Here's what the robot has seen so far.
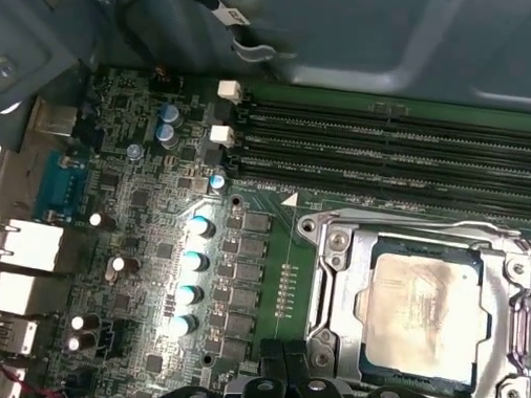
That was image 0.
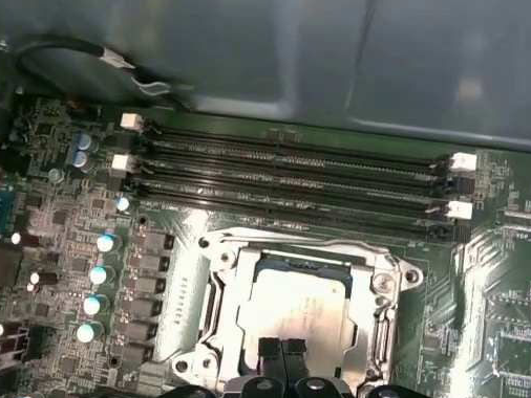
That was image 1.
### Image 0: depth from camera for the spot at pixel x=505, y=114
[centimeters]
17.8

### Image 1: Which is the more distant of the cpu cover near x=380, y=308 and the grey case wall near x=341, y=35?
cpu cover

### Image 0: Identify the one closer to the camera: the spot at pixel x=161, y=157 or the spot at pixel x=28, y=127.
spot at pixel x=28, y=127

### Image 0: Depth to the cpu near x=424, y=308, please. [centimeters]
15.9

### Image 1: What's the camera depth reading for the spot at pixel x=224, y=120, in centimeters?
20.3

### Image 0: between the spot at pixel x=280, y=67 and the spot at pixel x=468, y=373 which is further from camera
spot at pixel x=280, y=67

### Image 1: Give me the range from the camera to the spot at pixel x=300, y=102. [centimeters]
18.0

